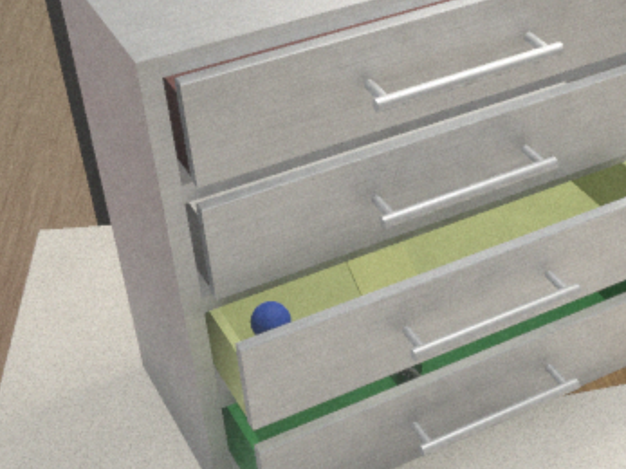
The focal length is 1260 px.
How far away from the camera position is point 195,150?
91.9cm

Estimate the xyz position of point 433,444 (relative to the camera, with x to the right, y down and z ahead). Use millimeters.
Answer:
(104, 182, 1084)

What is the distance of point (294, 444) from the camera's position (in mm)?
1055

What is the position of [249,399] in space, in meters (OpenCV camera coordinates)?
(-0.049, 0.132, 1.015)

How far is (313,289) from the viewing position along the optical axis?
1170mm

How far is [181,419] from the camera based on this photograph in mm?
1188

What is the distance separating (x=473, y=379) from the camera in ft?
3.653

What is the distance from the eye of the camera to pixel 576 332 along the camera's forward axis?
1143mm

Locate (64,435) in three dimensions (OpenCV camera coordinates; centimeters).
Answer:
(-23.4, 19.1, 122.8)

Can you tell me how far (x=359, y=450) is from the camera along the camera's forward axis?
43.14 inches

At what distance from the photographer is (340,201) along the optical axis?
1.003 metres

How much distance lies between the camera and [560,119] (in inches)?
41.74
